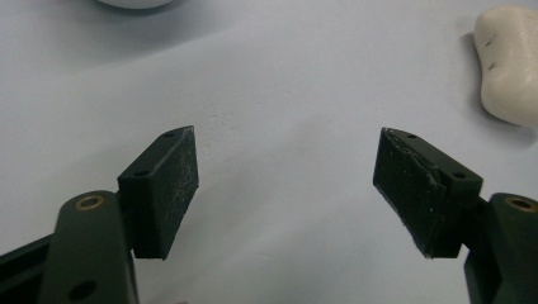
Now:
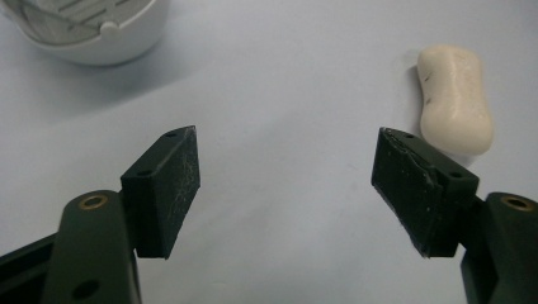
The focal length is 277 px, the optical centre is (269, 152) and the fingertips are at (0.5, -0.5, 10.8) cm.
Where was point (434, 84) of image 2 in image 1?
[499, 47]
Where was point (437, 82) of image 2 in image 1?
[502, 45]
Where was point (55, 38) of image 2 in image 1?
out of view
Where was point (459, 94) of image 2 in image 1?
[533, 56]
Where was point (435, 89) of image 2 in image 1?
[500, 52]
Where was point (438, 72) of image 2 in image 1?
[504, 34]
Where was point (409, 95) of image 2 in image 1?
[464, 63]
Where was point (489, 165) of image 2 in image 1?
out of view
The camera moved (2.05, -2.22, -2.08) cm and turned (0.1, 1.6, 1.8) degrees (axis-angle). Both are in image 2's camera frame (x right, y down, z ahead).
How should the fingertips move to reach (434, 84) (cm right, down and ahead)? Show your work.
Same point in image 1: (499, 47)
Lens distortion: small
With the camera's turn undone = (499, 47) rotated by (-0.1, -1.6, -1.8) degrees = (483, 43)
Disparity in x = 483 − 434 = 49 px
Pixels from centre = 483 − 269 = 214 px
Depth = (focal length × move right − pixels from centre × move ahead) ÷ disparity = (277 × 2.05 − 214 × (-2.08)) ÷ 49 = (567.85 − (-445.12)) ÷ 49 = 1012.97 ÷ 49 = 20.7 cm
Right of the camera ≈ 12.6 cm
Down from the camera ≈ -5.1 cm
Offset = (right, down, depth) − fingertips = (12.6, -5.1, 20.7) − (0.5, -0.5, 10.8) = (12.1, -4.6, 9.9) cm
Between the fingers? no
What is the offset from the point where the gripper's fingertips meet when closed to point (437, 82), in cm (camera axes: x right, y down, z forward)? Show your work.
Same point in image 1: (502, 45)
Lens distortion: small
With the camera's turn undone = (502, 45) rotated by (-0.1, -1.6, -1.8) degrees = (486, 41)
Disparity in x = 486 − 437 = 49 px
Pixels from centre = 486 − 269 = 217 px
Depth = (focal length × move right − pixels from centre × move ahead) ÷ disparity = (277 × 2.05 − 217 × (-2.08)) ÷ 49 = (567.85 − (-451.36)) ÷ 49 = 1019.21 ÷ 49 = 20.8 cm
Right of the camera ≈ 12.8 cm
Down from the camera ≈ -5.3 cm
Offset = (right, down, depth) − fingertips = (12.8, -5.3, 20.8) − (0.5, -0.5, 10.8) = (12.3, -4.8, 10.0) cm
Between the fingers? no
